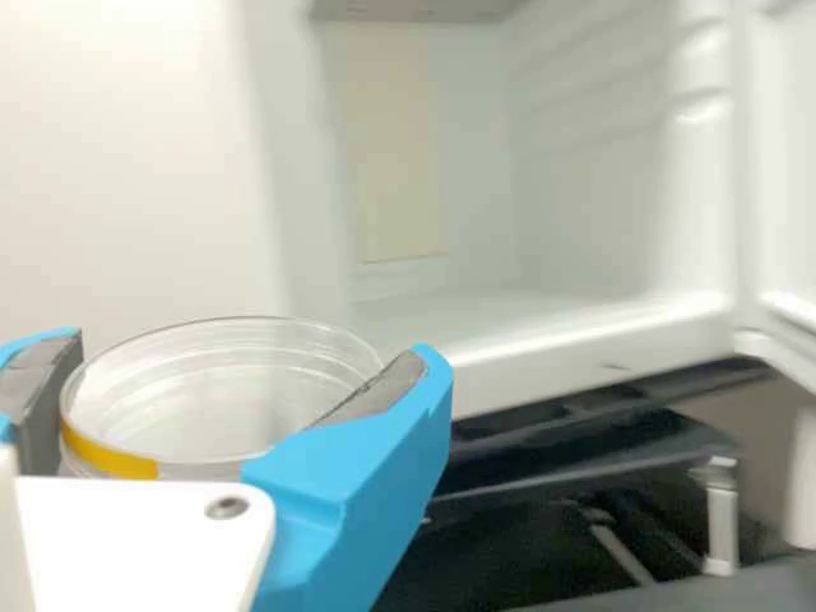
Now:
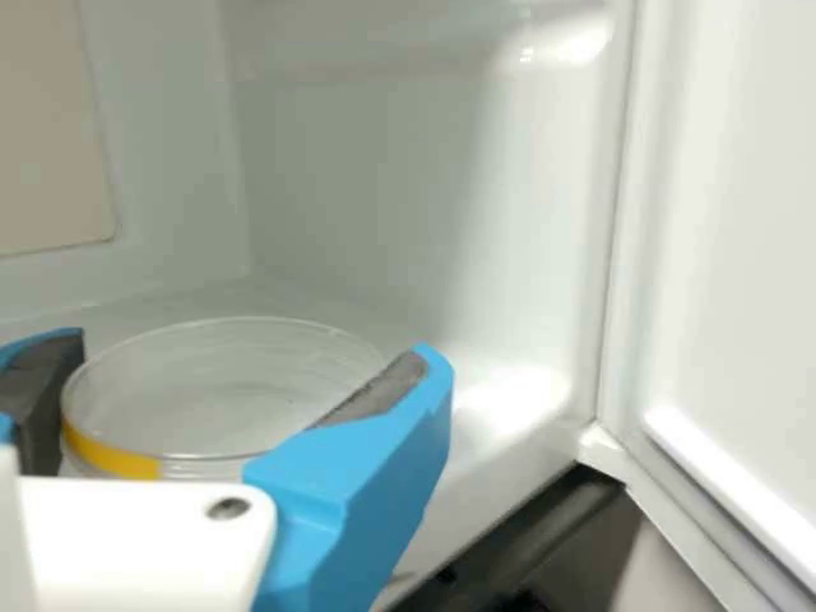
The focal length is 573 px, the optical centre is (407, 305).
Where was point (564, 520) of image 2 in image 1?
[720, 379]
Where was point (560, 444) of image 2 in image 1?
[717, 335]
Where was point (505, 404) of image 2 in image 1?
[679, 310]
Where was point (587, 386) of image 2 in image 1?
[734, 301]
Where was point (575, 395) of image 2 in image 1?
[726, 306]
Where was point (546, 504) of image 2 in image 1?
[709, 371]
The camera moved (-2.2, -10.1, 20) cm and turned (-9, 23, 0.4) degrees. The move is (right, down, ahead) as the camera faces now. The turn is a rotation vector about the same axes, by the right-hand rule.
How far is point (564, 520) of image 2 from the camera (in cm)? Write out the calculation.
Same point in image 1: (720, 379)
Lens distortion: small
Without the rotation = (720, 379) rotated by (9, -23, -0.4) degrees = (462, 283)
Disparity in y = 283 - 520 = -237 px
Pixels from centre = 283 - 305 = -22 px
Depth = (focal length * move down - pixels from centre * move ahead) / disparity = (573 * (-10.1) - (-22) * 20) / (-237) = (-5787.3 - (-440)) / (-237) = -5347.3 / (-237) = 22.6 cm
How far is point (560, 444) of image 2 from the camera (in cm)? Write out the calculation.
Same point in image 1: (717, 335)
Lens distortion: small
Without the rotation = (717, 335) rotated by (9, -23, -0.4) degrees = (461, 244)
Disparity in y = 244 - 444 = -200 px
Pixels from centre = 244 - 305 = -61 px
Depth = (focal length * move down - pixels from centre * move ahead) / disparity = (573 * (-10.1) - (-61) * 20) / (-200) = (-5787.3 - (-1220)) / (-200) = -4567.3 / (-200) = 22.8 cm
